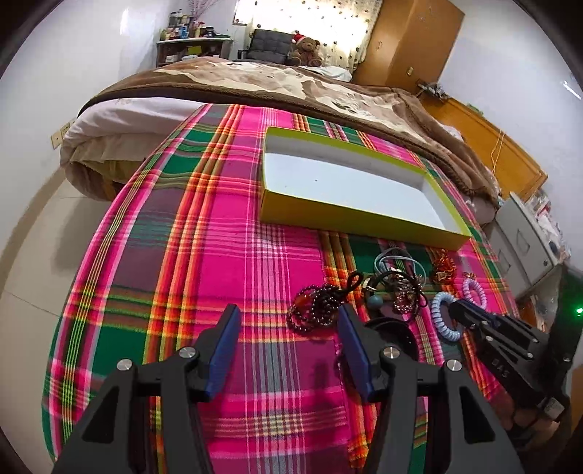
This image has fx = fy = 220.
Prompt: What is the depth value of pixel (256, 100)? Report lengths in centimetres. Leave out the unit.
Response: 48.0

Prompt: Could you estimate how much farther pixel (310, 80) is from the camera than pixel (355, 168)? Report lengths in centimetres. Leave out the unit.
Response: 72.7

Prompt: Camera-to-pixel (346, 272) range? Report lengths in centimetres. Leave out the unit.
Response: 18.5

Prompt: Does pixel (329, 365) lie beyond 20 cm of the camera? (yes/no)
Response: No

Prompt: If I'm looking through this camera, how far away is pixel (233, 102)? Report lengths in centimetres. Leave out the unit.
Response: 47.5

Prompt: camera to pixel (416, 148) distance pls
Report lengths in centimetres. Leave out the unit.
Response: 56.6

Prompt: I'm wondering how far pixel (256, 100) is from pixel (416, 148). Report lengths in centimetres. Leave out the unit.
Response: 49.4

